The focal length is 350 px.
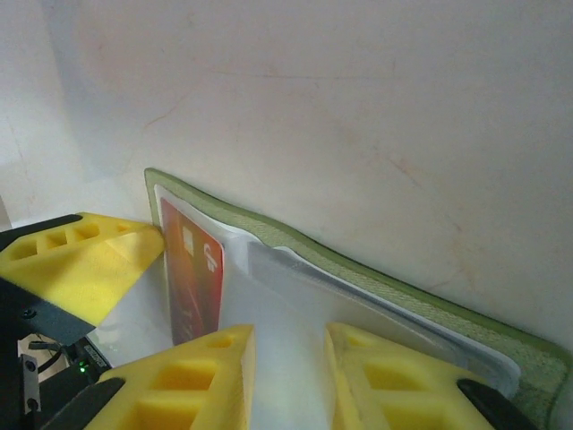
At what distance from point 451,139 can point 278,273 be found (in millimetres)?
65

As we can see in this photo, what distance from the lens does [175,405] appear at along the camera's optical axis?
0.195ft

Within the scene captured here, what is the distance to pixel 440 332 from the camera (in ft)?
0.264

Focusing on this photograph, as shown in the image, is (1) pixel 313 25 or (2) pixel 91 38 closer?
(1) pixel 313 25

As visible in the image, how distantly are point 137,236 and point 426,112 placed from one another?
0.131 meters

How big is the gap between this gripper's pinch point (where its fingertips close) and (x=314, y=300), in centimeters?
1.6

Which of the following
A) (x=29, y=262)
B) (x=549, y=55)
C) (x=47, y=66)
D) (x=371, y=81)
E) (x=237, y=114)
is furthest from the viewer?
(x=47, y=66)

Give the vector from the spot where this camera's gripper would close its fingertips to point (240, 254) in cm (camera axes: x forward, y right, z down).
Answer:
(3.0, -1.7, -2.0)

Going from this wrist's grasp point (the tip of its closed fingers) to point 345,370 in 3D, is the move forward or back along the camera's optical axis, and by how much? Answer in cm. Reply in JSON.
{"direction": "back", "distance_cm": 2.6}

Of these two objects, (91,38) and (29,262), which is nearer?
(29,262)

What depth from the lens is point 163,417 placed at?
0.061 metres

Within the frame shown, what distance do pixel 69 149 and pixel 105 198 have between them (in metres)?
0.051

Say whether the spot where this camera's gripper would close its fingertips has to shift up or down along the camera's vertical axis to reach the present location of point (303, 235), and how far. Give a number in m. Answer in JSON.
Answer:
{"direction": "up", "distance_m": 0.028}

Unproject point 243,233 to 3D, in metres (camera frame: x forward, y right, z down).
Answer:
(0.120, -0.014, 0.006)

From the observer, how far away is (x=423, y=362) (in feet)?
0.231

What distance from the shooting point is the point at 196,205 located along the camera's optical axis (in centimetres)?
13.6

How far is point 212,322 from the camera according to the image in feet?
0.507

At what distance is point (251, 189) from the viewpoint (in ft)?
0.381

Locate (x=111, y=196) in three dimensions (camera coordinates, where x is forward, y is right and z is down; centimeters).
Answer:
(20.3, -10.1, -1.1)

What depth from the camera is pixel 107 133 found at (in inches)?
7.06

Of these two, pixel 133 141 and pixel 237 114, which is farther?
pixel 133 141

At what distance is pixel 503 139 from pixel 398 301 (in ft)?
0.142

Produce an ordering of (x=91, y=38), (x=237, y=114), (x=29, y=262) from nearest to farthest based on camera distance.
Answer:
(x=237, y=114) < (x=29, y=262) < (x=91, y=38)

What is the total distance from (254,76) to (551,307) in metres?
0.089

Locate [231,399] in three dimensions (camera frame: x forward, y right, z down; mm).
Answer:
(62, -9, 33)

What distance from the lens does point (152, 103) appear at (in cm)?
14.1

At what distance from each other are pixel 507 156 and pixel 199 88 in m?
0.094
